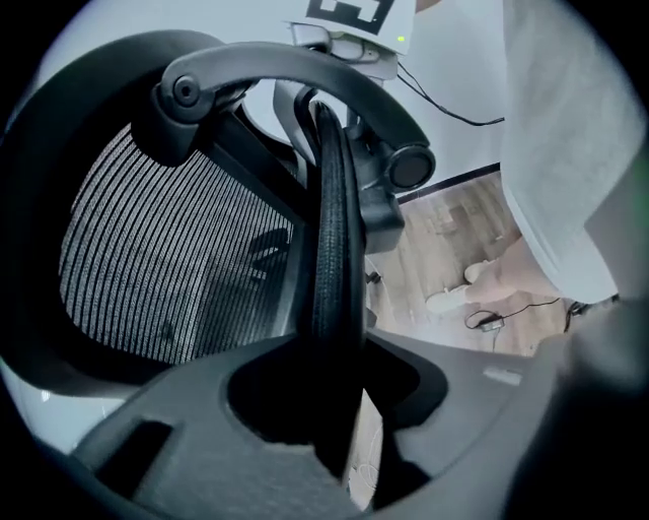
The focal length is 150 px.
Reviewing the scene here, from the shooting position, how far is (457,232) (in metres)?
0.816

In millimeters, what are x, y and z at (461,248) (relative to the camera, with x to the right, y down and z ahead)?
(855, -70, 778)

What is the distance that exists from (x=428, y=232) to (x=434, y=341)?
2.324ft

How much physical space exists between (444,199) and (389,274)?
2.310ft

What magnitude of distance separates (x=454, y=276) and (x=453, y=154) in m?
0.841

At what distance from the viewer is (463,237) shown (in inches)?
30.90

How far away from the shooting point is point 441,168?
2.777 feet

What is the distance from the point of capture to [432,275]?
2.775 ft

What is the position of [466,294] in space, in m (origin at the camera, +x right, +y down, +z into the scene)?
(0.713, 0.176, 0.604)

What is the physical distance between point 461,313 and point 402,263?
1.603 ft

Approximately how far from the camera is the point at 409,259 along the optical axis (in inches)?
38.07

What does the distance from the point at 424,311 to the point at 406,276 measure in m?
0.250

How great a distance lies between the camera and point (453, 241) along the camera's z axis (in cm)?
82.0

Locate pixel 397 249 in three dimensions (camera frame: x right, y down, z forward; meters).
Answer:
(0.510, -0.072, 1.043)

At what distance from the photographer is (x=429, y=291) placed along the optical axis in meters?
0.827

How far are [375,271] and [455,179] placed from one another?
0.951 m

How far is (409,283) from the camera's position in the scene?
0.918 m

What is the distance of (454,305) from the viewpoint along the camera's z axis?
653mm
